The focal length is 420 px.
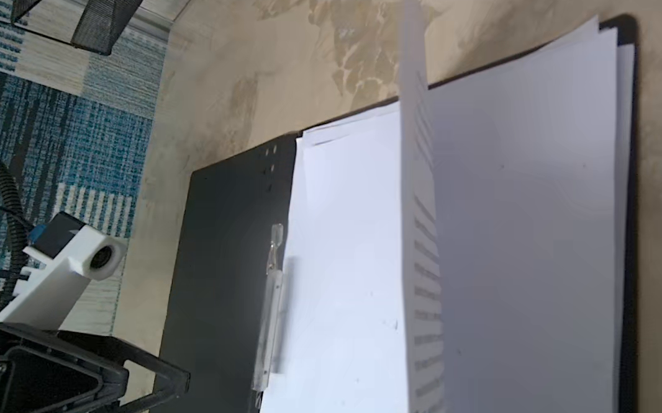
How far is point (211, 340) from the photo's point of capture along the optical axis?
399mm

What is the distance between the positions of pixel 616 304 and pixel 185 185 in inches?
20.24

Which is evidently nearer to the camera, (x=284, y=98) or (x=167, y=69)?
(x=284, y=98)

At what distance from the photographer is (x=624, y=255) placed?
0.420 feet

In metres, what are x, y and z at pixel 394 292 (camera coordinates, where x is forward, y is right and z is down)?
(0.217, 0.034, 0.042)

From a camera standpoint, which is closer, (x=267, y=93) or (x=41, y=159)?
(x=267, y=93)

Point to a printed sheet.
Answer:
[418,229]

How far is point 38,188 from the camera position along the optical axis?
764 millimetres

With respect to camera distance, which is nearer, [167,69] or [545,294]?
[545,294]

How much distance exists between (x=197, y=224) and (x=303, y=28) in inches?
9.19

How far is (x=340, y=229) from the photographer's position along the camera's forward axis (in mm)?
265

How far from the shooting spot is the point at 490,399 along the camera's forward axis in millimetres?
160

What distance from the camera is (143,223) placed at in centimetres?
69.7

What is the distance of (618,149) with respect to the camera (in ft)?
0.44

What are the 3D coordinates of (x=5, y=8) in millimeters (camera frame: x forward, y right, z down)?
(767, -496, -292)

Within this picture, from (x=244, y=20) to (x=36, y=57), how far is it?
0.47 metres

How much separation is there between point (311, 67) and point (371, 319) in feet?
0.66

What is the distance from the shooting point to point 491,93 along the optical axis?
0.19 m
